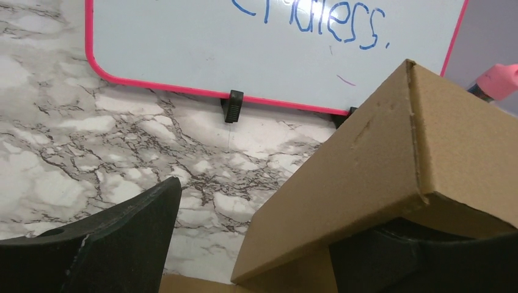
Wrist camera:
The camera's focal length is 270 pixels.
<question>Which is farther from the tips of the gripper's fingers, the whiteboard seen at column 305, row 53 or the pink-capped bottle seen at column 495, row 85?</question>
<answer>pink-capped bottle</answer>
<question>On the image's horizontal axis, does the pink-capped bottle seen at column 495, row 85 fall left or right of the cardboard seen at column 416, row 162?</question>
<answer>right</answer>
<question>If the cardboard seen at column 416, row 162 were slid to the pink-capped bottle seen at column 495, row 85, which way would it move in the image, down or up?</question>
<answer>up</answer>
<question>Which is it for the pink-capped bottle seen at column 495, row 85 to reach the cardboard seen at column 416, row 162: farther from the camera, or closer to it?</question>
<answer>closer</answer>
